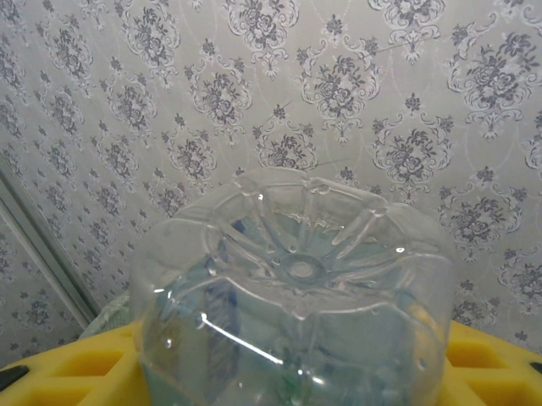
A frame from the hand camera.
Point (247, 80) vs point (120, 255): is the first one farther from the camera?
Answer:
No.
Which has the lower depth value, point (166, 127) or point (482, 193)?
Answer:
Point (482, 193).
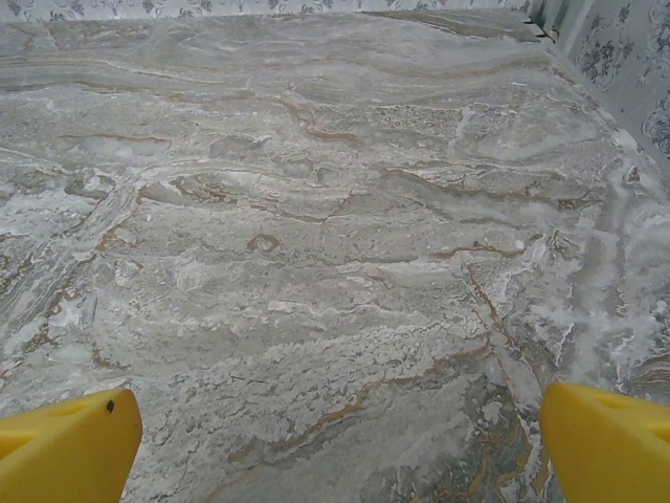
Point (485, 411) vs point (414, 156): is the first one farther from the camera?
Answer:
No.
Which has the lower depth value, point (639, 129) or point (572, 115)?
Answer:
Point (572, 115).
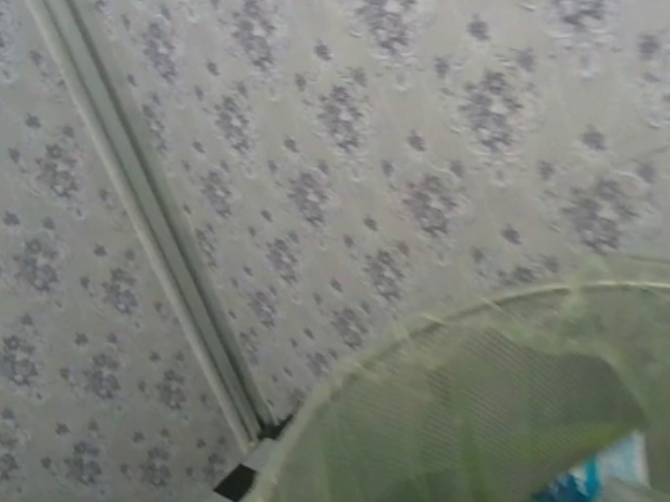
Point (662, 163) vs point (313, 489): is the first one farther from the camera?
Answer:
Yes.
Which has the lower depth value, point (288, 484) or point (423, 398)?
Answer:
Point (288, 484).
